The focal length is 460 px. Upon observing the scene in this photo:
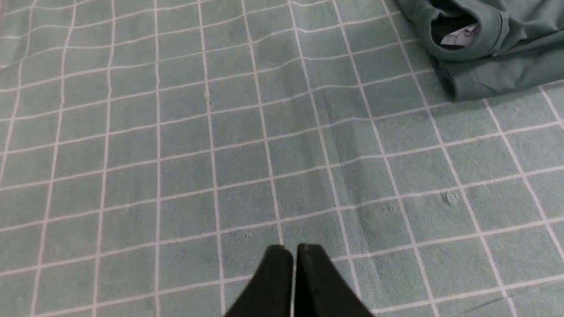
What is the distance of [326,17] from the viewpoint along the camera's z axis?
0.47 metres

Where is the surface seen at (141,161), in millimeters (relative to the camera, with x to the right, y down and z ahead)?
(-124, 3, 411)

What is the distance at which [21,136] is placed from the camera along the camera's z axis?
17.51 inches

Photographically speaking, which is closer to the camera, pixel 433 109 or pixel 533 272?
pixel 533 272

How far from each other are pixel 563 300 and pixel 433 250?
0.283ft

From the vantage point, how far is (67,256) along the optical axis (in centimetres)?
37.2

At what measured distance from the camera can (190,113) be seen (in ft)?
1.42

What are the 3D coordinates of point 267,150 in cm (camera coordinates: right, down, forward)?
(-1.3, -0.7, 39.9)

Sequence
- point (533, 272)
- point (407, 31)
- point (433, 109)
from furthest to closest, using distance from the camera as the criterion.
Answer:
point (407, 31), point (433, 109), point (533, 272)

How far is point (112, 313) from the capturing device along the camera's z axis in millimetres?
343

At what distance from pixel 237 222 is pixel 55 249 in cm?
15.0

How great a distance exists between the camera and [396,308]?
0.32 meters

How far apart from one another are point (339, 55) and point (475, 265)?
0.23 m

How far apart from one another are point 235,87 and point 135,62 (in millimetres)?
114

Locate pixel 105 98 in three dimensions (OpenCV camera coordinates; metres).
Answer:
(-0.172, -0.059, 0.455)

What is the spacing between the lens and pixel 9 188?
414 millimetres

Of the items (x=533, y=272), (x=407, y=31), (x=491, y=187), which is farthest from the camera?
(x=407, y=31)

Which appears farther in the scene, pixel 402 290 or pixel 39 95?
pixel 39 95

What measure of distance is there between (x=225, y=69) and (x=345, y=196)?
181 mm

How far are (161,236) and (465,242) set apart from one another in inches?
9.09

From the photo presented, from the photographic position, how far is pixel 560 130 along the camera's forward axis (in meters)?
0.37

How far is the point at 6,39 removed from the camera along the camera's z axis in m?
0.52

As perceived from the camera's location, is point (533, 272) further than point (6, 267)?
No
